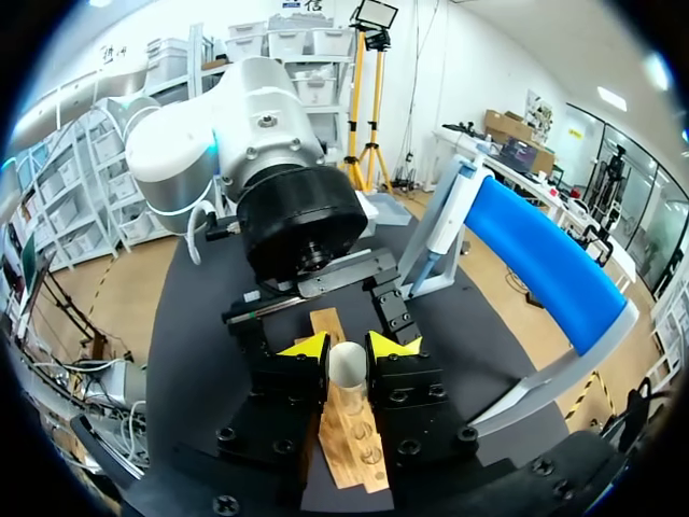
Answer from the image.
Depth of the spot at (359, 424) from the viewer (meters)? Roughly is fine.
0.18 meters
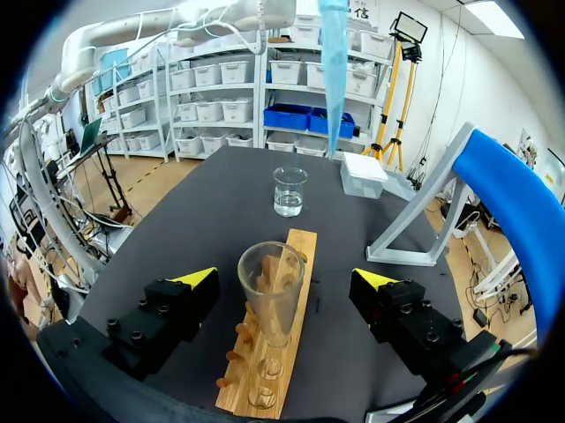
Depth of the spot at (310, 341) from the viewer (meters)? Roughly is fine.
0.19 meters
